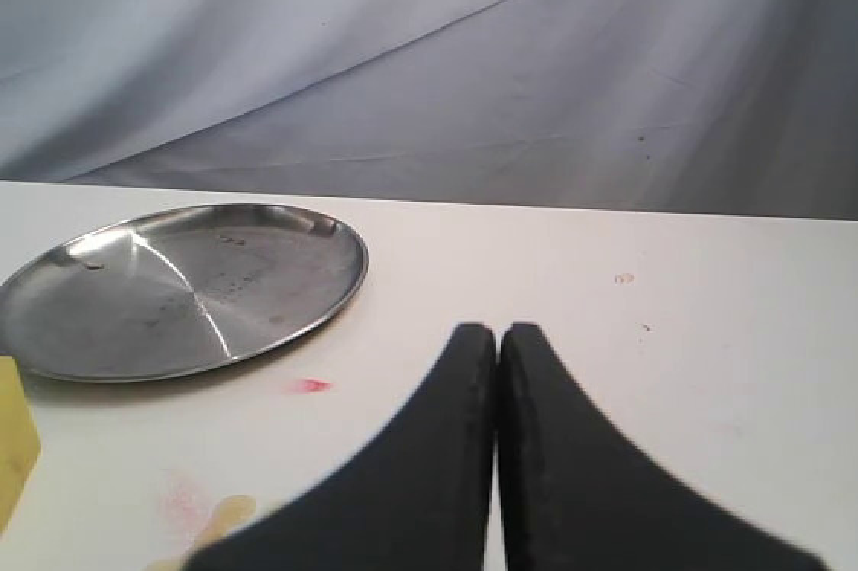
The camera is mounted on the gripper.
Does the end effector need a leftward or rightward shift to align with the tan-brown spill at [235, 510]? Tell me briefly.
Answer:
For the tan-brown spill at [235, 510], it's left.
How far forward, along the gripper's axis, is the tan-brown spill at [235, 510] from the tips of the jaws (cm)? Tell me briefly.
Answer:
Looks like 20.4 cm.
